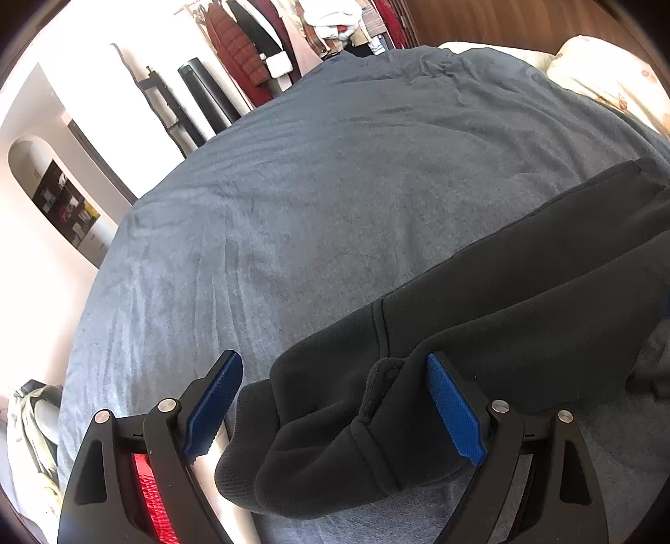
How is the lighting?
The room is brightly lit, with the pale wall at the left looking washed out.
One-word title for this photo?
Bedroom
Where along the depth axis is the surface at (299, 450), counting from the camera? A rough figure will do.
11 centimeters
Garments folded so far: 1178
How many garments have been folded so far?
1178 garments
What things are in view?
A dark garment on a bed, pillows, hanging clothes, an arched opening and two gripper fingers with blue pads.
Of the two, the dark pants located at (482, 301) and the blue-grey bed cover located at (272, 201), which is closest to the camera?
the dark pants
